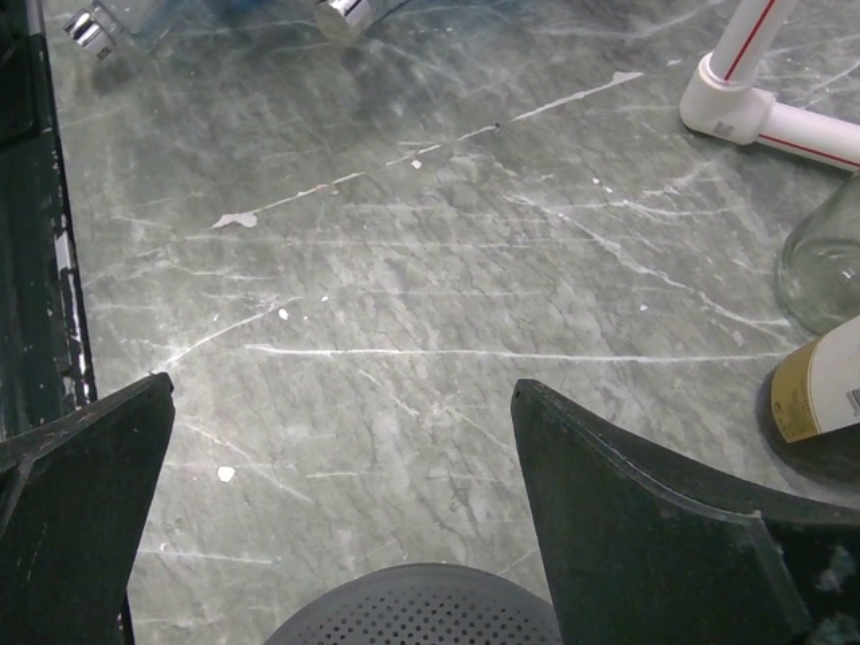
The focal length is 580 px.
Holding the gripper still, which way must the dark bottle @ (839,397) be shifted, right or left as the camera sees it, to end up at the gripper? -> left
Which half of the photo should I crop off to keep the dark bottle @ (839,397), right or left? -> left
